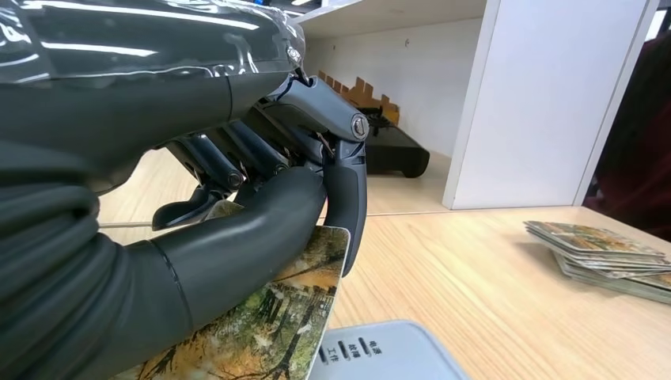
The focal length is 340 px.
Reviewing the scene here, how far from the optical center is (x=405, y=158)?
468mm

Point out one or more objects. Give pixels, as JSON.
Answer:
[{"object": "ID card", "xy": [277, 325]}, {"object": "grey-white card reader", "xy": [396, 352]}]

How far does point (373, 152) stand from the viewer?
1.500 feet
